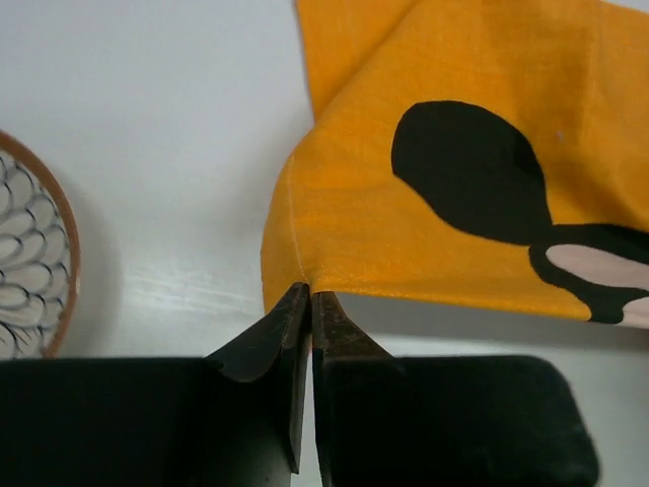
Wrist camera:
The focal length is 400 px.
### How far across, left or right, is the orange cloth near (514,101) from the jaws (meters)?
Best guess: 0.165 meters to the right.

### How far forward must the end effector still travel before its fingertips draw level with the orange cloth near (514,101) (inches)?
It's 8.8 inches.

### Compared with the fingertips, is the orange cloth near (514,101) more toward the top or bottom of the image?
The orange cloth near (514,101) is nearer the top of the image than the fingertips.

